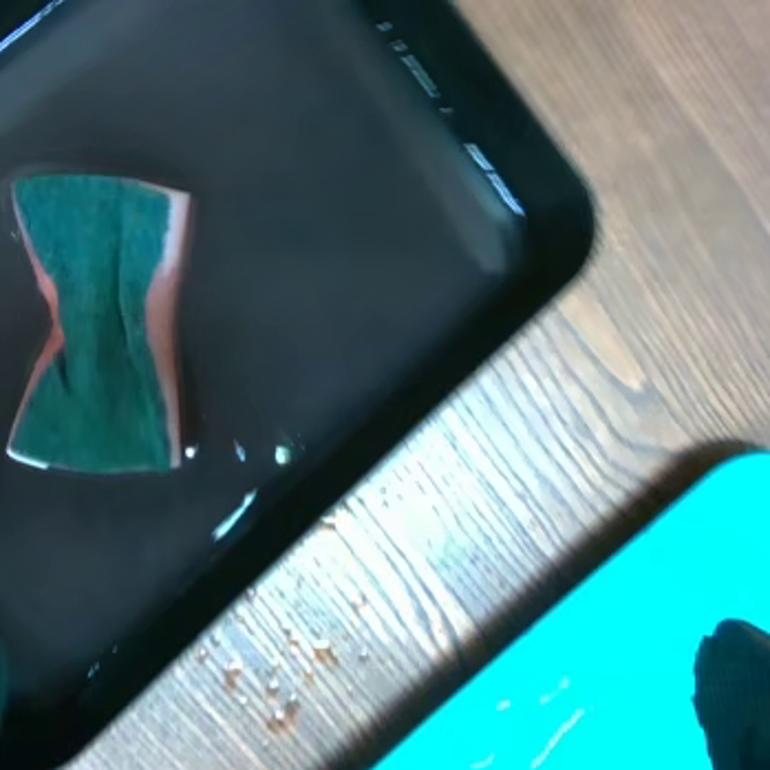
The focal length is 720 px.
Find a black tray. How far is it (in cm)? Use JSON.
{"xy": [329, 113], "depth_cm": 25.7}
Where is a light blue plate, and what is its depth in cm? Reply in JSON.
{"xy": [568, 720], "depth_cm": 30.5}
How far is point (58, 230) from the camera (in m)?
0.21
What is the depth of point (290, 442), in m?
0.26
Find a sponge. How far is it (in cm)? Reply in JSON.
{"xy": [102, 223], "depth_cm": 21.4}
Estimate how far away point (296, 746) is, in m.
0.28
